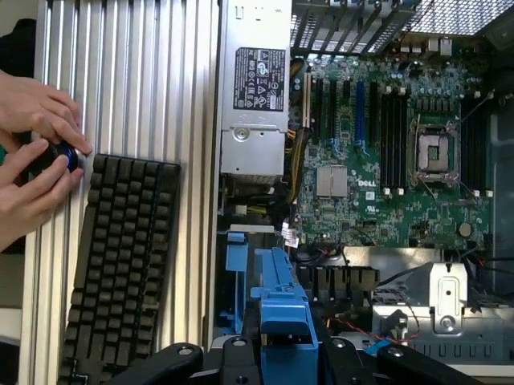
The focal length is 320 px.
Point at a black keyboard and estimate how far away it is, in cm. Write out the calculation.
Pixel: (124, 248)
Edge pixels: (76, 267), (161, 281)
Size in pixels = sqrt((161 - 76)**2 + (281 - 267)**2) = 86 px
Actual size ~ 12.1 cm
Depth = focal length * actual size / size in pixels = 320 * 12.1 / 86 = 45.0 cm
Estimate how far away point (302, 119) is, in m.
0.46
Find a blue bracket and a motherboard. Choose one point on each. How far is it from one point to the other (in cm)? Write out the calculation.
Blue bracket: pixel (290, 362), depth ~ 10.1 cm
Motherboard: pixel (395, 176), depth ~ 47.0 cm
Difference across the image ~ 21.4 cm
Depth difference = 47.0 - 10.1 = 36.9 cm
Straight-line distance = sqrt(difference across the image**2 + depth difference**2) = sqrt(21.4**2 + 36.9**2) = 42.7 cm
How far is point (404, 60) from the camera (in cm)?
47.7
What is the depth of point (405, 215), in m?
0.47
